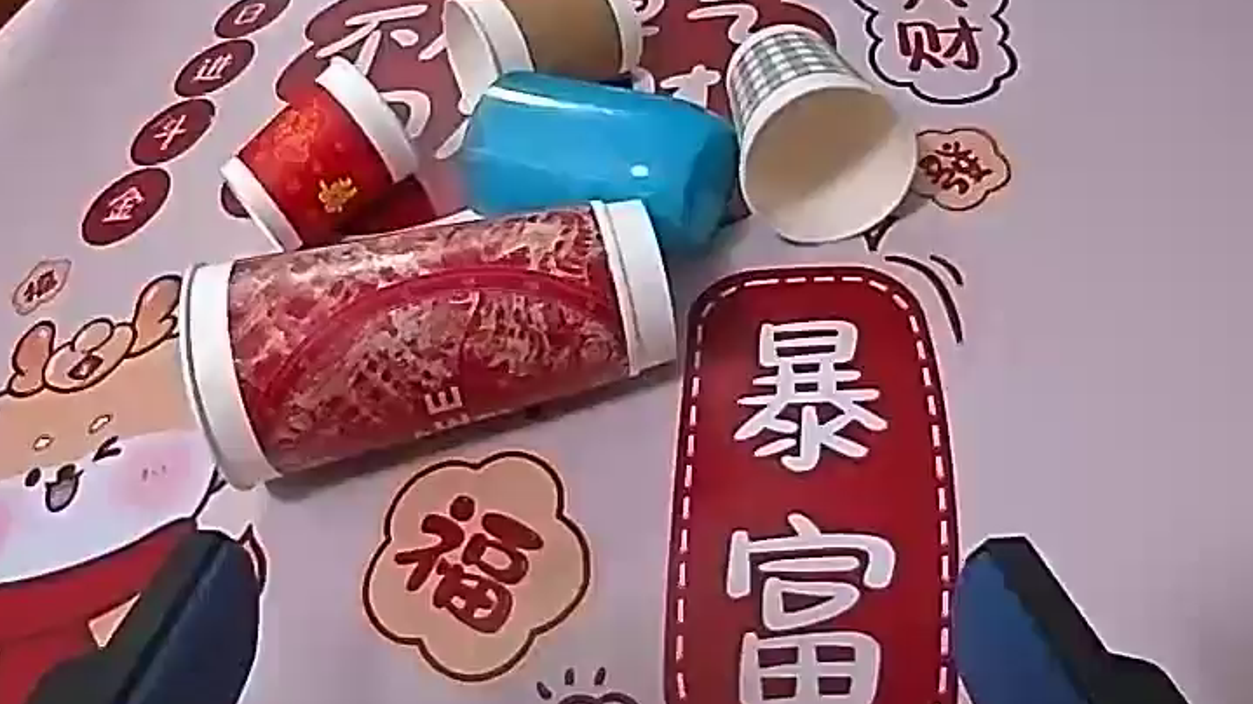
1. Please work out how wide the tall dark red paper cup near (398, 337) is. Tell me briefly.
The tall dark red paper cup near (398, 337): about 7.2 centimetres.
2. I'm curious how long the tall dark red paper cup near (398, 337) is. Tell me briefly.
Maybe 17.4 centimetres.
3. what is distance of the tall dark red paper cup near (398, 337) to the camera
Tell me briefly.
36.5 centimetres or so.
